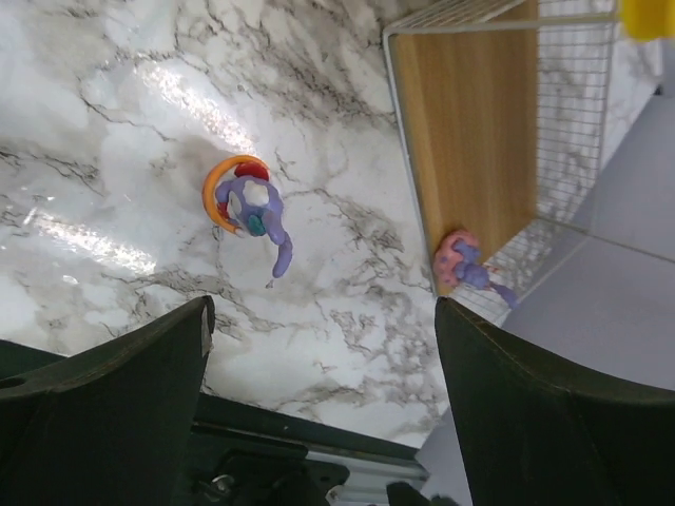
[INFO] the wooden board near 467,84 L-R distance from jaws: right: 0.125 meters
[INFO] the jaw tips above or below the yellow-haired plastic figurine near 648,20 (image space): below
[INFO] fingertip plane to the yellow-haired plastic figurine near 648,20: 0.039 meters
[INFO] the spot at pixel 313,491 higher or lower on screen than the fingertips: lower
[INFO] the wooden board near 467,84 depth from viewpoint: 0.382 meters
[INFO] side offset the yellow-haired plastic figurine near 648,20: right: 0.090 meters
